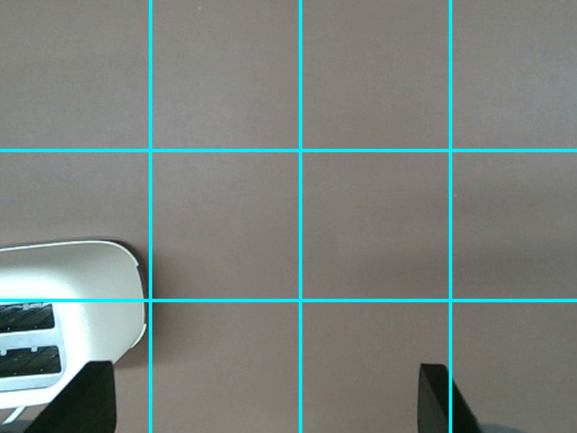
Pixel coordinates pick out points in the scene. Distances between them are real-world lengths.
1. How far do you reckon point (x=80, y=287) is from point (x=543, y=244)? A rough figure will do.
roughly 508 mm
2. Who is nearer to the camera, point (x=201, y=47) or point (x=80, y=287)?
point (x=80, y=287)
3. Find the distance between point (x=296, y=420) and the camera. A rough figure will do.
roughly 639 mm
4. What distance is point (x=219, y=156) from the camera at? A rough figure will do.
roughly 607 mm
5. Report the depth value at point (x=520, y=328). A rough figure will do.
roughly 616 mm
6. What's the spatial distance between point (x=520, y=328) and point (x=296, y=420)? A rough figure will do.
roughly 293 mm
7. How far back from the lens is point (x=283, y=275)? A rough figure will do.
roughly 620 mm
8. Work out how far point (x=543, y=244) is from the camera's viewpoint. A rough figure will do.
roughly 604 mm
